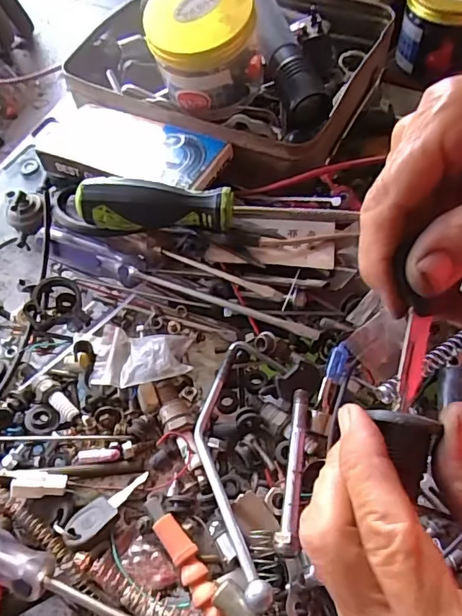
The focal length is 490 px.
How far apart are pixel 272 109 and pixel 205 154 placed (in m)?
0.10

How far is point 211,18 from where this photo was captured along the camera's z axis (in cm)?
37.5

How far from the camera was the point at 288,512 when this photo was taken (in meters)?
0.27

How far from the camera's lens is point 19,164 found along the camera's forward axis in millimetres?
477

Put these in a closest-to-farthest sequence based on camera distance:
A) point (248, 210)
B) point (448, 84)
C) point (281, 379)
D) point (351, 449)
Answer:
1. point (351, 449)
2. point (448, 84)
3. point (281, 379)
4. point (248, 210)

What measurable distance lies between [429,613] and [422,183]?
0.14 m

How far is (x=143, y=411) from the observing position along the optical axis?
1.065ft

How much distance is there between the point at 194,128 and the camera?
1.327ft

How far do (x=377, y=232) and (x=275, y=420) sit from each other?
163 millimetres

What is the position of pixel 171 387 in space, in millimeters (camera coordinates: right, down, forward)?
(-40, 55, 329)

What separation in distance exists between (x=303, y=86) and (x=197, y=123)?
85 millimetres

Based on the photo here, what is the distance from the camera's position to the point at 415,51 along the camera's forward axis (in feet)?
1.64

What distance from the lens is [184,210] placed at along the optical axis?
340mm

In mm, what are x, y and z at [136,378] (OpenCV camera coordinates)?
(-62, 47, 321)

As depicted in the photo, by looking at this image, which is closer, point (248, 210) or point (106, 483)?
point (106, 483)

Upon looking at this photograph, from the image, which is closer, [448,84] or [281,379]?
[448,84]

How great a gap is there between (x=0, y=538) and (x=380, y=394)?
0.24m

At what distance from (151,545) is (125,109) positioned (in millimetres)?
340

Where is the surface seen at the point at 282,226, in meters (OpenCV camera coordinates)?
(0.038, -0.058, 0.367)

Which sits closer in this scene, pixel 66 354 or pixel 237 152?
pixel 66 354

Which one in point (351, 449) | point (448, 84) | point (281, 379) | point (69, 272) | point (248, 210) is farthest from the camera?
point (69, 272)

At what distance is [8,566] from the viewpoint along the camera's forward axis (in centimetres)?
25.5

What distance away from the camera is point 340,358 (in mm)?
323
